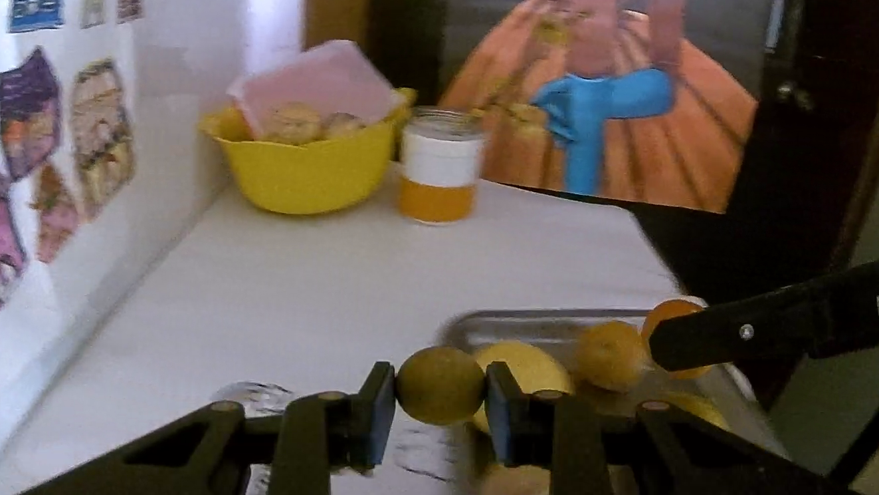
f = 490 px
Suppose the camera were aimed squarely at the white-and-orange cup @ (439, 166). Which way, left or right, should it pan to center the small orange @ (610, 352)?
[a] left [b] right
[b] right
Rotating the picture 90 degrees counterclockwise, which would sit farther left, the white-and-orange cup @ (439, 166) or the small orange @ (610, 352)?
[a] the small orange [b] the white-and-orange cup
[b] the white-and-orange cup
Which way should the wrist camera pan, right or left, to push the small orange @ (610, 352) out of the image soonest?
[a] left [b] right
[a] left
